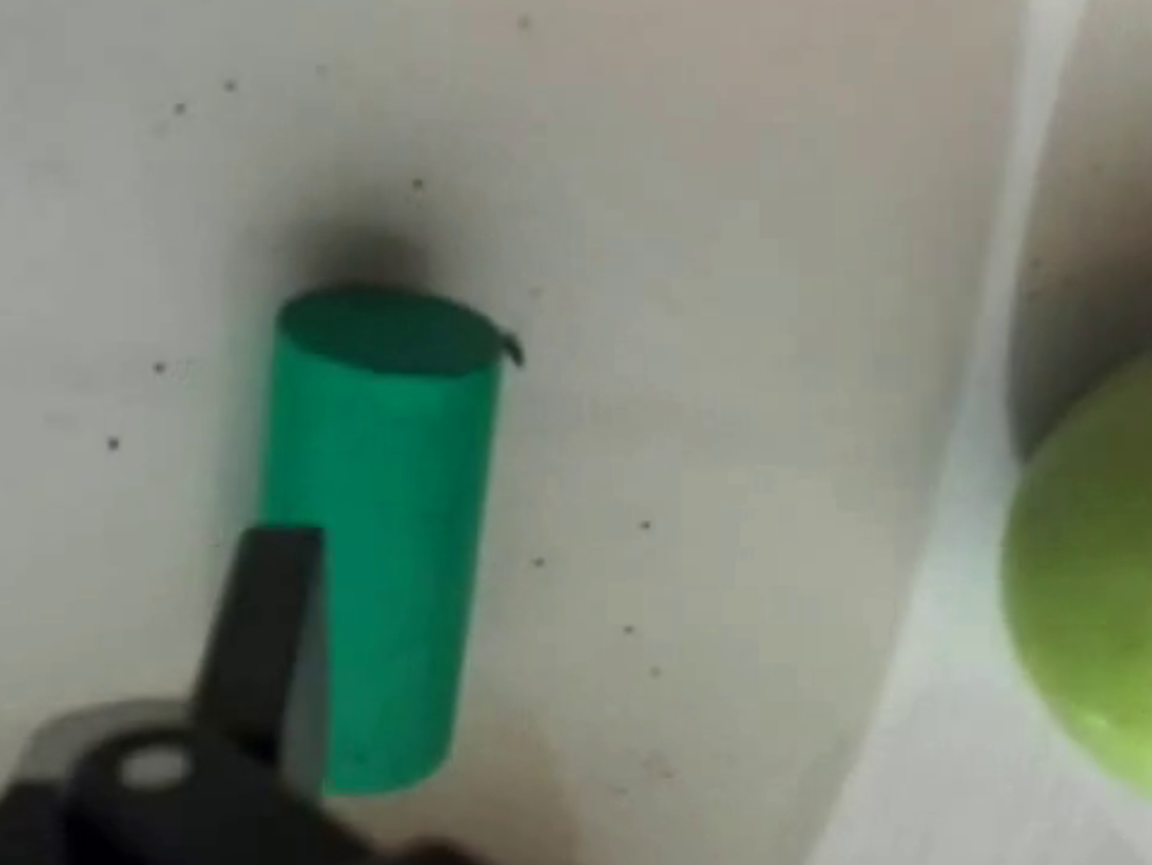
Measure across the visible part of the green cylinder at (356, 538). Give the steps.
True size ≈ 3.0 cm
Opposite edges: (249, 519), (479, 561)
Apparent size = √((479 - 249)² + (561 - 519)²) = 234 px
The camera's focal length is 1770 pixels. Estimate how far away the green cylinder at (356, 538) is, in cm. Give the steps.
Distance = focal length · true size / apparent size = 1770 · 3.0 / 234 = 22.7 cm
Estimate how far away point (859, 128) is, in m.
0.24
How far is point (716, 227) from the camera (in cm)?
24.4
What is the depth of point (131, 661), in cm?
24.3
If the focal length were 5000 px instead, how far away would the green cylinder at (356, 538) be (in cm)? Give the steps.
Distance = focal length · true size / apparent size = 5000 · 3.0 / 234 = 64.1 cm
